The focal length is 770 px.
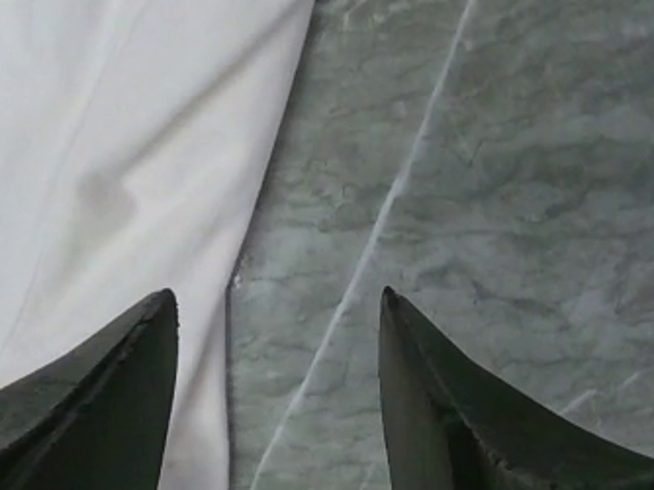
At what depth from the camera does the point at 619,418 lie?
250 millimetres

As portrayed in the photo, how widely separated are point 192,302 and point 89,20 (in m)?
0.09

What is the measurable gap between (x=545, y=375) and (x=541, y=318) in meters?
0.02

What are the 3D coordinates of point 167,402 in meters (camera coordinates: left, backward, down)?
(0.029, -0.139, 0.028)

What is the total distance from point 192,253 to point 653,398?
15.3cm

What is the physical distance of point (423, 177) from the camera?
232 millimetres

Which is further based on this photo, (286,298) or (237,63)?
(286,298)

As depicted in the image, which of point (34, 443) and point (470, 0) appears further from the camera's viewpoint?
point (470, 0)

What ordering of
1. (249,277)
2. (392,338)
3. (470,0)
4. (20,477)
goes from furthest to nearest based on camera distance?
1. (249,277)
2. (470,0)
3. (392,338)
4. (20,477)

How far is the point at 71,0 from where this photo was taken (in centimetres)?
22.4

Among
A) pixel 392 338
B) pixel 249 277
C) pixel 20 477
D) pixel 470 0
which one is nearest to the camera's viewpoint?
pixel 20 477

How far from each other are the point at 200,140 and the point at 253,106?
0.02 meters

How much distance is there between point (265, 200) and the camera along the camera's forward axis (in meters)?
0.24

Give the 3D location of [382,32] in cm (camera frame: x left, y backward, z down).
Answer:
(-1.6, -22.1, -6.1)

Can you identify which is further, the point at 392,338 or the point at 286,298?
the point at 286,298

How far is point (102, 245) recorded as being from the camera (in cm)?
24.5

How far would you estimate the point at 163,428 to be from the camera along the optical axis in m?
0.14

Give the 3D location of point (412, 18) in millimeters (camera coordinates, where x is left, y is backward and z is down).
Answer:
(-24, -219, -65)

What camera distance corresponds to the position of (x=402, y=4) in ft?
0.72

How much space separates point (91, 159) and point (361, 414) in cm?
12.0

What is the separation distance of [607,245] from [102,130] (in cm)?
15.8

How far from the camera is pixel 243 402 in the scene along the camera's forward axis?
25.8 centimetres

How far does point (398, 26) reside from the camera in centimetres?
22.0
